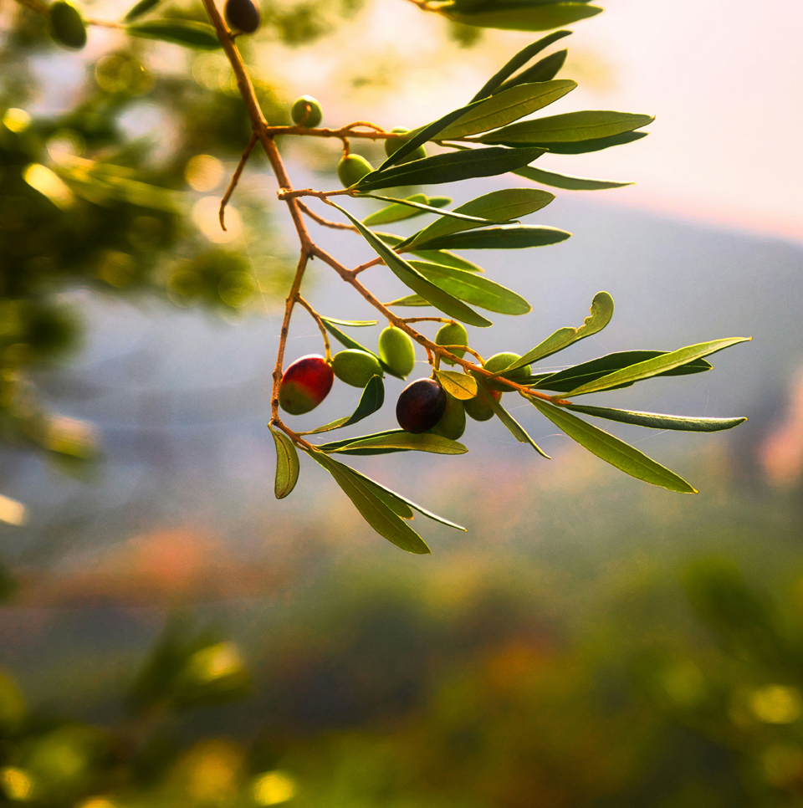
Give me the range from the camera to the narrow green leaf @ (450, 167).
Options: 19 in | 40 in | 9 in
9 in
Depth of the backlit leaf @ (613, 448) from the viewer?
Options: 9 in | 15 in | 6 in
9 in
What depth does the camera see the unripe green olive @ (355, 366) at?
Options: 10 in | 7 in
10 in
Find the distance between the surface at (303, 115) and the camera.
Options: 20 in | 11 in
11 in
